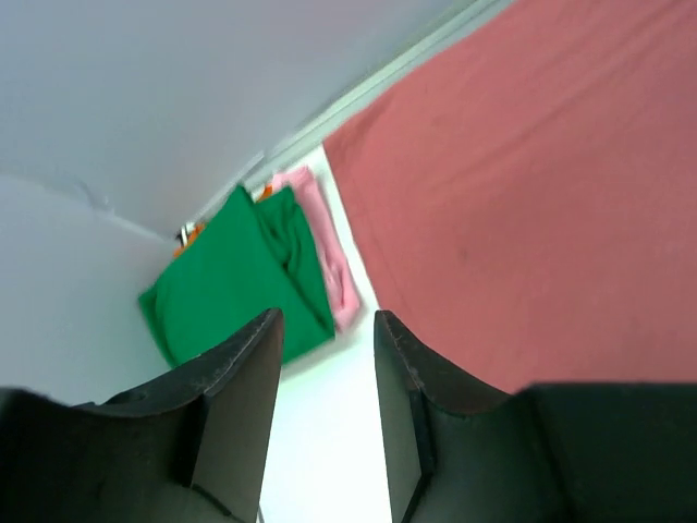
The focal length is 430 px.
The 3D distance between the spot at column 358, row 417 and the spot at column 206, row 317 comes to 223 millimeters.
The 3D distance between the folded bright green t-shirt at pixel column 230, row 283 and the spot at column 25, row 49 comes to 301 millimeters.
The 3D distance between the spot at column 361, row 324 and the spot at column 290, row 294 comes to 87 millimeters.
